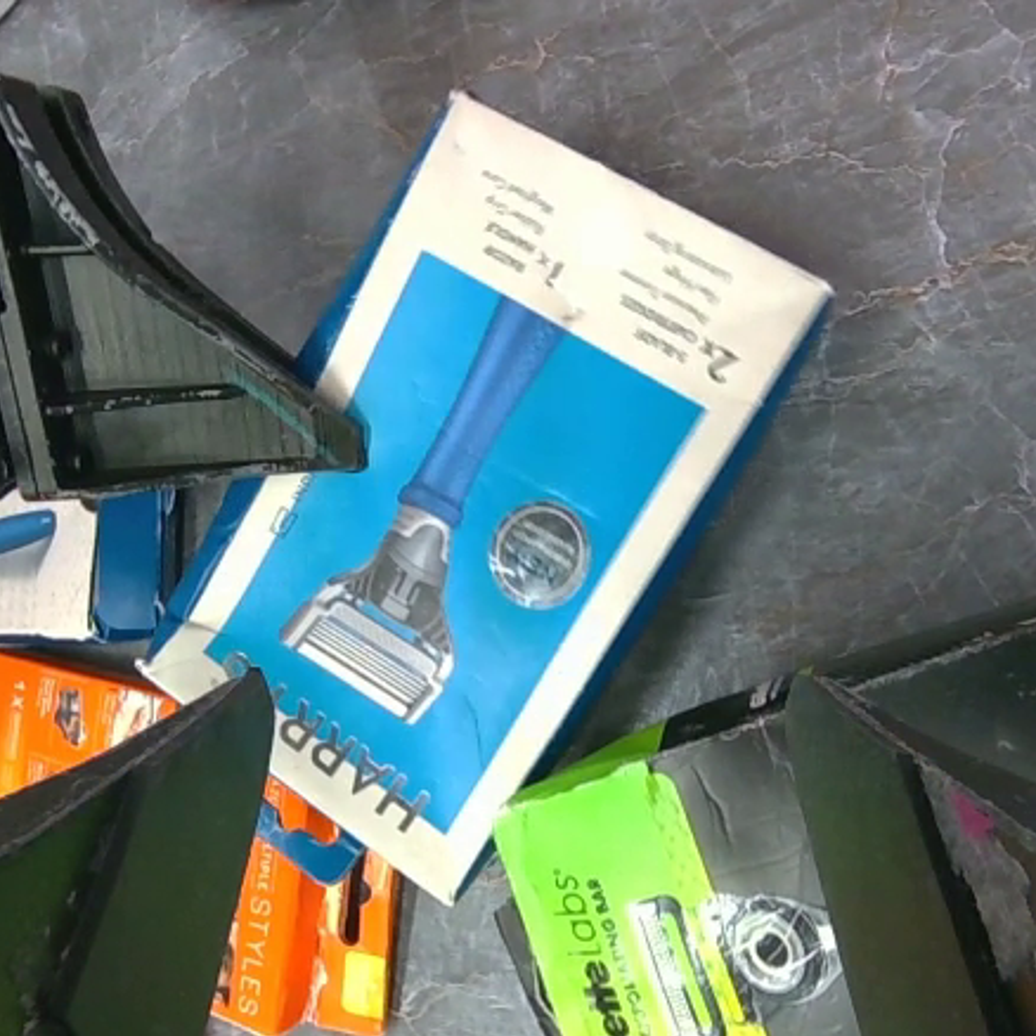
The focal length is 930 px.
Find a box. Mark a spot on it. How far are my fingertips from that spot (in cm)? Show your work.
Where the fingertips would meet: pixel (527, 699), depth: about 14.9 cm
Box: pixel (561, 355), depth: about 24.3 cm
Forward = object depth - fingertip depth = 24.3 - 14.9 = 9.4 cm
Right of the fingertips: about 0.8 cm
Down from the fingertips: about -7.7 cm
Straight-line distance = sqrt(forward^2 + right^2 + down^2) = sqrt(9.4^2 + 0.8^2 + (-7.7)^2) = 12.2 cm
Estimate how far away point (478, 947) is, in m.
0.29
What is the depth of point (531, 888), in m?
0.23
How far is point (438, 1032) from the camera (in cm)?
29.5
